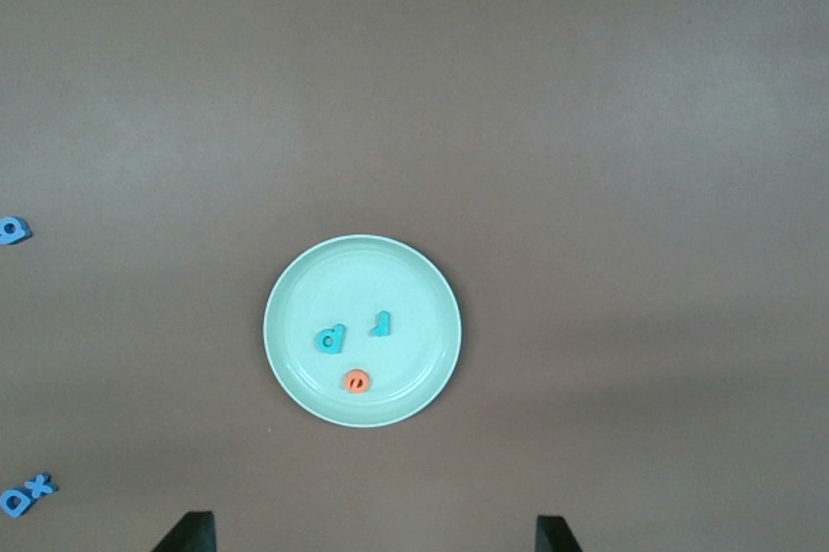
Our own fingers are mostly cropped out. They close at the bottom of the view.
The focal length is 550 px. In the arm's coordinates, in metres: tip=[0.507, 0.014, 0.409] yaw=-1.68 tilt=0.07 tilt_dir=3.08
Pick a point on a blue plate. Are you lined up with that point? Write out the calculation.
Blue plate: pixel (361, 319)
Where the gripper would land: (400, 314)
Gap right in the image ≈ -0.041 m
Gap up in the image ≈ -0.005 m
Image right, in the arm's axes = (cos(yaw), sin(yaw)) = (cos(-1.68), sin(-1.68)) = (-0.109, -0.994)
Image up, in the arm's axes = (-sin(yaw), cos(yaw)) = (0.994, -0.109)
Move = gap right * image right + gap up * image up = -0.041 * (-0.109, -0.994) + (-0.005) * (0.994, -0.109) = (-0.001, 0.041) m
New position = tip + move = (0.507, 0.014) + (-0.001, 0.041) = (0.506, 0.055) m
Length of the move = sqrt((-0.001)^2 + 0.041^2) = 0.041 m
Lined up (within 0.02 m)? 0.041 >= 0.02, so no
